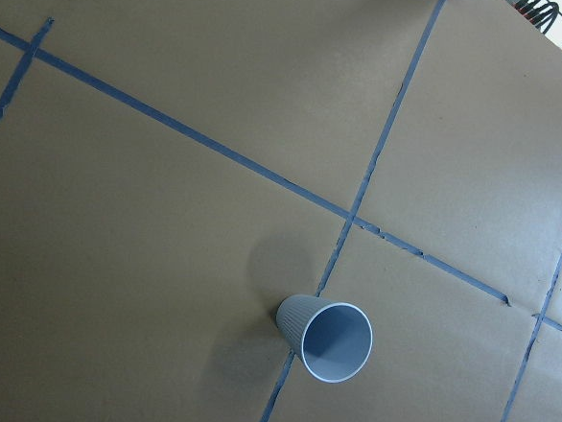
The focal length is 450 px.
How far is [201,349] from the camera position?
514 millimetres

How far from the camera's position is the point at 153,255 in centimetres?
49.1

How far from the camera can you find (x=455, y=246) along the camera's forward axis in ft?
2.119

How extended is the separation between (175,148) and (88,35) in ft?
0.464

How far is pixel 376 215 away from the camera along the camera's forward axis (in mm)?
595

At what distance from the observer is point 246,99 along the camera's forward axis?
1.721ft

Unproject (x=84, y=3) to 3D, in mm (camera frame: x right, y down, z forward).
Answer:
(-200, -212, 459)

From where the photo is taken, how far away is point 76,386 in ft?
1.530

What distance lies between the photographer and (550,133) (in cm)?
70.8

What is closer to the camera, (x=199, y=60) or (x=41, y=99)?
(x=41, y=99)

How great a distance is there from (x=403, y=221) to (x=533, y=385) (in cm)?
37.8

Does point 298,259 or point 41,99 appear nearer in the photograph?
point 41,99

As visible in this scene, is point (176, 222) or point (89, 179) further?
point (176, 222)

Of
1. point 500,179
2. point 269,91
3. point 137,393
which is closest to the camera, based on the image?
point 137,393

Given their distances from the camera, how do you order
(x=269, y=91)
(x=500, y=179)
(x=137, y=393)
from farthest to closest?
(x=500, y=179)
(x=269, y=91)
(x=137, y=393)

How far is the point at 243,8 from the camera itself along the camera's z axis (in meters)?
0.519

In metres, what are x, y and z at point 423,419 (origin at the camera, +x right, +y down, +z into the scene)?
(0.205, 0.301, 0.635)

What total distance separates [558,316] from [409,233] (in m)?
0.337

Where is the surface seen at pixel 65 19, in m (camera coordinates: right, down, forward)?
(-0.217, -0.193, 0.453)

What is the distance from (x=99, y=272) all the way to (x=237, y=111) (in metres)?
0.234

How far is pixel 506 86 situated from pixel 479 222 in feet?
0.690

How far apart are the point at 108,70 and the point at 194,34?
0.334ft

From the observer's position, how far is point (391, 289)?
0.608m
